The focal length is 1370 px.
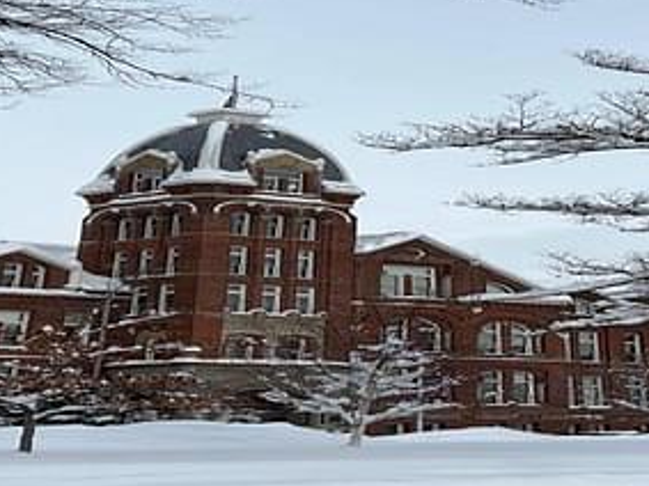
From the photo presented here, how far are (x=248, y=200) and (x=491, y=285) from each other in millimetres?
8713

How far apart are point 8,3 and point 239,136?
4407 centimetres

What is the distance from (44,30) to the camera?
5.95m

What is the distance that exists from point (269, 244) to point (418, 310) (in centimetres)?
528

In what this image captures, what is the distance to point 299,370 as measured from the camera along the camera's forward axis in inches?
1671

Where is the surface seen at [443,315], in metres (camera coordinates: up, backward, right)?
(-2.43, -46.58, 4.19)

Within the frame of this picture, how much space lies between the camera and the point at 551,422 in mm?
45365

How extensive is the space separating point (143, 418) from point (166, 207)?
11.0m

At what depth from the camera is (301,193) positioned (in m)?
47.4

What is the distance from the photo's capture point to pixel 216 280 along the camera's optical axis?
45.8 m

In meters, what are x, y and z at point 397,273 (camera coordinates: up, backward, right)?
(-1.06, -47.64, 2.73)

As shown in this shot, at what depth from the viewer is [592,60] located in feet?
42.8

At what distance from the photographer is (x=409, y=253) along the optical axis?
4753 centimetres

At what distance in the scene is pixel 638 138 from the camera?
12.2 meters

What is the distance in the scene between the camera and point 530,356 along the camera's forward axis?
46462mm

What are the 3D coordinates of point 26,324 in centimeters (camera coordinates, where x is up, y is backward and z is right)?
(-243, -4491, -843)
